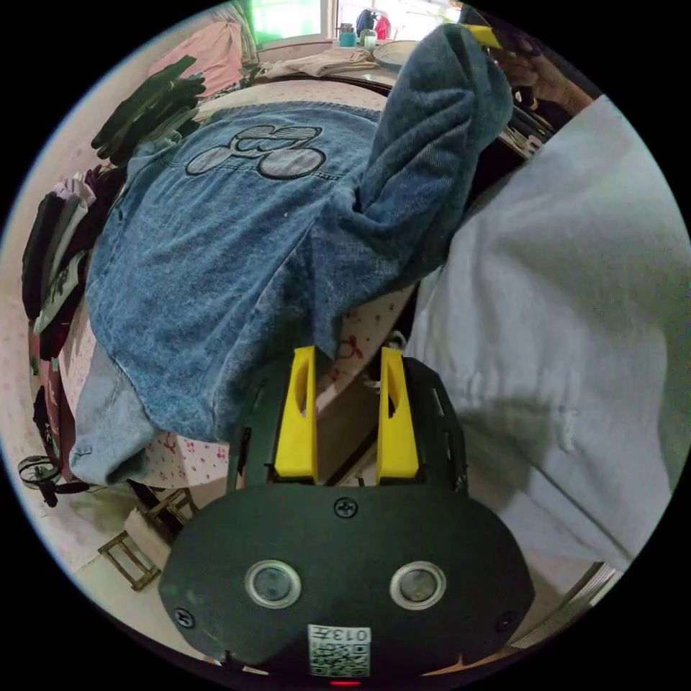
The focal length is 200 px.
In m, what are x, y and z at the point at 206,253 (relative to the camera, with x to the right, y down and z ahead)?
(-0.180, -0.124, 0.203)

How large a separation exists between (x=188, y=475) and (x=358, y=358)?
0.890 ft

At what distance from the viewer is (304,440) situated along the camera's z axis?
0.229 feet

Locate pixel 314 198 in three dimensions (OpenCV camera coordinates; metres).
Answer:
(-0.042, -0.191, 0.210)

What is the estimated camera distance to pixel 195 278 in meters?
0.20

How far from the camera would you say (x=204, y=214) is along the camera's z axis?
207 millimetres

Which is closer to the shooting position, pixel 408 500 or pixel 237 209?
pixel 408 500

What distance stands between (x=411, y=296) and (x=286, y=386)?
169 mm

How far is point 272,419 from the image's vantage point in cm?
7.6

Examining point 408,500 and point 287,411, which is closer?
point 408,500

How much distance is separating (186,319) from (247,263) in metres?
0.10

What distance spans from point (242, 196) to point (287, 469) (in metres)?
0.32

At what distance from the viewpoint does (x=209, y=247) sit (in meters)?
0.20

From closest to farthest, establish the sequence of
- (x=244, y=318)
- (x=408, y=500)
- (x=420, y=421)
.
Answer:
(x=408, y=500)
(x=420, y=421)
(x=244, y=318)

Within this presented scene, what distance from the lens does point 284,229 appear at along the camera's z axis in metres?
0.21

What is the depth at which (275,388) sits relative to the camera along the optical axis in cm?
9.0

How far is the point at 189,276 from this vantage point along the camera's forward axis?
0.20 m

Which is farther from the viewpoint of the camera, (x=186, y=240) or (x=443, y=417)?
(x=186, y=240)

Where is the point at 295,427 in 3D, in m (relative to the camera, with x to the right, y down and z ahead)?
(-0.020, 0.030, 0.074)

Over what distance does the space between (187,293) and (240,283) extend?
7.8cm

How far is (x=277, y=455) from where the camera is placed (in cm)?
6.4

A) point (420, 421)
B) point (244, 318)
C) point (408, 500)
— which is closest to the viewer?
point (408, 500)

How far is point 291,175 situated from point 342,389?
28.7 cm
